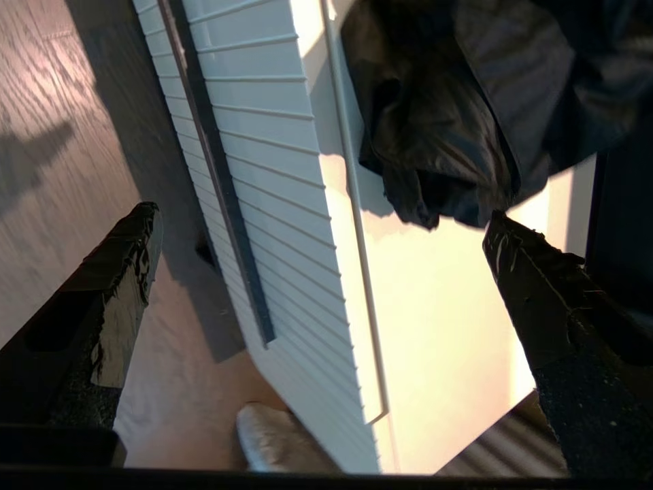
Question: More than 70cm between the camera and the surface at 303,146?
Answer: no

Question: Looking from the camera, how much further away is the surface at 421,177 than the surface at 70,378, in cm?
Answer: 17.5

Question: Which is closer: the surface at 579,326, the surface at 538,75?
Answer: surface at 579,326

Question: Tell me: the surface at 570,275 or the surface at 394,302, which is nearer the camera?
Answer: surface at 570,275

